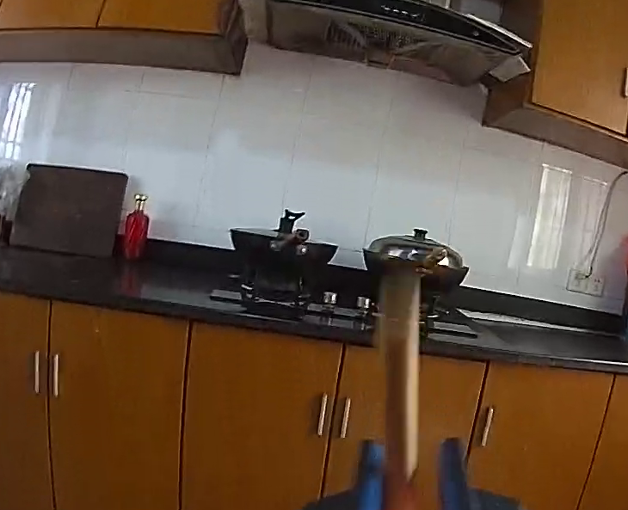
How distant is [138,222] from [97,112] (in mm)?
474

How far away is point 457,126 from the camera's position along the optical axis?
1875mm

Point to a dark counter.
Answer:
[85,274]

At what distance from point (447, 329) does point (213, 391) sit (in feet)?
2.18

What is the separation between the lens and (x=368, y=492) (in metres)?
0.09

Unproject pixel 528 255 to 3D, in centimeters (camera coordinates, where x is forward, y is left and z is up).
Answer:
(189.7, -81.0, 1.2)

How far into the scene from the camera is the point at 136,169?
1827 mm

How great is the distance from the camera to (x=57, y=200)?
5.724 feet

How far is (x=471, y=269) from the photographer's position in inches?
74.37

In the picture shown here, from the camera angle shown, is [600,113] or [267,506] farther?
[600,113]

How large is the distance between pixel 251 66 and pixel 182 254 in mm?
708

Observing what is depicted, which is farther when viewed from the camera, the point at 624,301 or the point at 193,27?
the point at 624,301

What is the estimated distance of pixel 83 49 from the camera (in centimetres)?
162.5

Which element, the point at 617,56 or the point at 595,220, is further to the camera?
the point at 595,220

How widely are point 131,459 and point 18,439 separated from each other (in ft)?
1.17

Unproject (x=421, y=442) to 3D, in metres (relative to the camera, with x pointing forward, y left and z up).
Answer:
(1.321, -0.277, -0.496)

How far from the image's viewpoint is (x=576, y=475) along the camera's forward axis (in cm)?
135.0

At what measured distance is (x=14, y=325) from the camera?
125.0 centimetres
